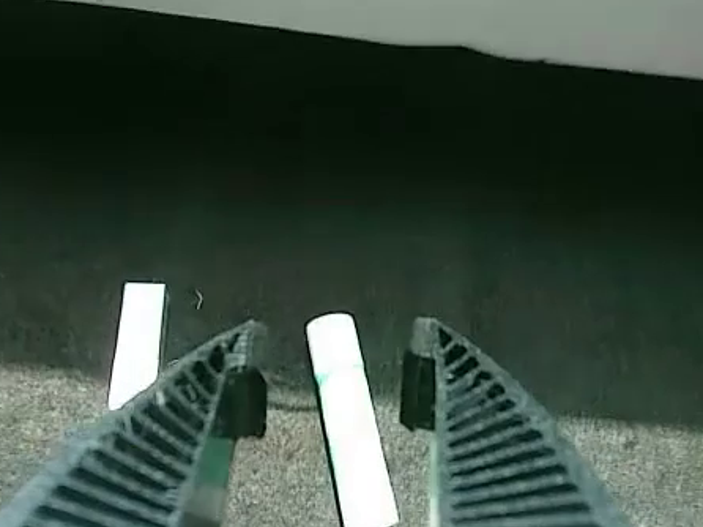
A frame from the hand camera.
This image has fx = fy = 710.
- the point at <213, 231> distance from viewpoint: 314 mm
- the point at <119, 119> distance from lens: 335 mm
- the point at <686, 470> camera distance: 296 mm
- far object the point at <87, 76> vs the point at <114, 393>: the point at <87, 76>
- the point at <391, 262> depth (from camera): 320 mm
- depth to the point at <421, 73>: 374 mm
